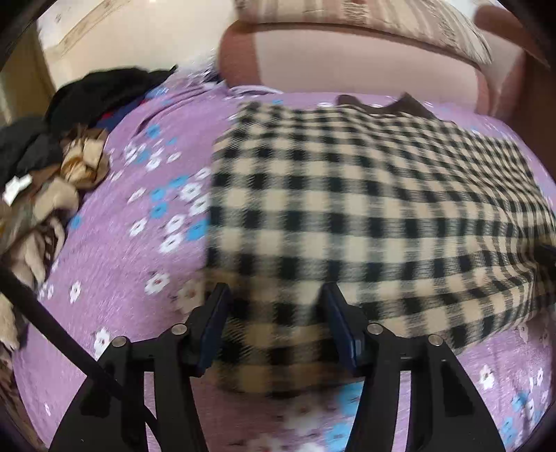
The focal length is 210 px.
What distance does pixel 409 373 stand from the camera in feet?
0.302

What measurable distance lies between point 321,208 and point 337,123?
0.124 meters

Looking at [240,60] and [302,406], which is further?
[240,60]

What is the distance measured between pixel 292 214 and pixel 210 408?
0.438 ft

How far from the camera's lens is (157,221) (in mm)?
189

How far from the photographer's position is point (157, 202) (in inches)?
8.10

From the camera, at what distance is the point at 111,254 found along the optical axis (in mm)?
171

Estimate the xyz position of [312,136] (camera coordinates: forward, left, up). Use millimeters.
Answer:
(172, -31, 84)

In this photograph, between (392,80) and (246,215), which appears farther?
(392,80)

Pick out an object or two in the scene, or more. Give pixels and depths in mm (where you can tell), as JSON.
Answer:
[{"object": "striped pillow", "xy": [365, 21]}, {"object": "pink upholstered headboard", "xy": [347, 58], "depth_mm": 338}, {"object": "dark brown collar", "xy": [410, 104], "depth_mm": 252}, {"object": "purple sheet", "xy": [115, 243], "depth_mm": 178}]

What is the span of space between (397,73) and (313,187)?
0.478m

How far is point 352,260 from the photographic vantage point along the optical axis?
117 millimetres

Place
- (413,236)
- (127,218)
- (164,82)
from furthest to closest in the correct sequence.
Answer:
(164,82)
(127,218)
(413,236)

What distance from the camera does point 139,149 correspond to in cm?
29.0

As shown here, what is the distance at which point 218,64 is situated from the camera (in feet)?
1.304

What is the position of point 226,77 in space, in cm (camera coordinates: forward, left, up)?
(40.4, 12.1, 37.3)

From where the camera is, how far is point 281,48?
13.27 inches

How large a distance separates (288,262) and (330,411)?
95 mm
